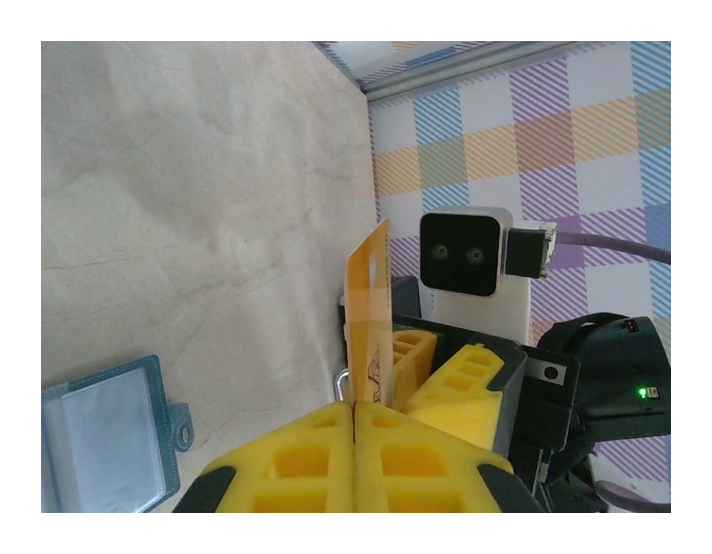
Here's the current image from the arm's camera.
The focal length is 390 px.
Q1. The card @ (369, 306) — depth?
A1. From the viewpoint of this photo, the card @ (369, 306) is 0.100m away.

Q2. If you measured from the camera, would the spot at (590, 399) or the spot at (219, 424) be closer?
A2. Comparing the spot at (590, 399) with the spot at (219, 424), the nearer to the camera is the spot at (590, 399).

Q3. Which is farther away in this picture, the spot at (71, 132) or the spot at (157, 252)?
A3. Depth comparison of the spot at (71, 132) and the spot at (157, 252): the farther is the spot at (157, 252).

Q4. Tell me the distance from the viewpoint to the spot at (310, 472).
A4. Measured from the camera, the spot at (310, 472) is 0.071m away.

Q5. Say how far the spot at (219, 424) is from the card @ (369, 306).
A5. The direct distance between the spot at (219, 424) and the card @ (369, 306) works out to 0.291m.

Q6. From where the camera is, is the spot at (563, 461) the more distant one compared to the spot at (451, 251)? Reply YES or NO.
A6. YES

